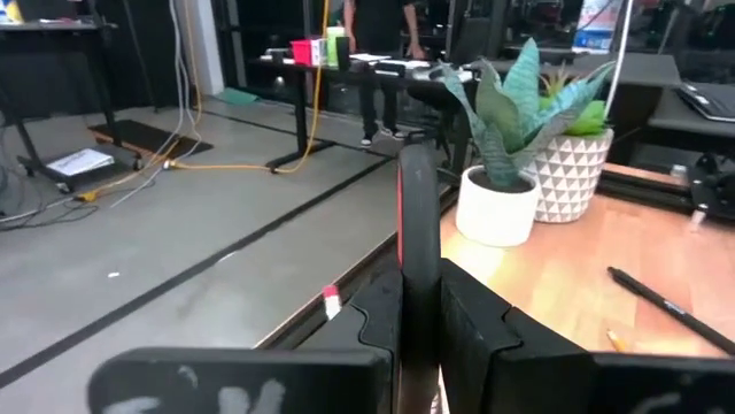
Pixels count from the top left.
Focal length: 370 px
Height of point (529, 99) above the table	164 millimetres.
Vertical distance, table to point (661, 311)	0 millimetres.
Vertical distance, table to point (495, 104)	173 millimetres.
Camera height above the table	275 millimetres.
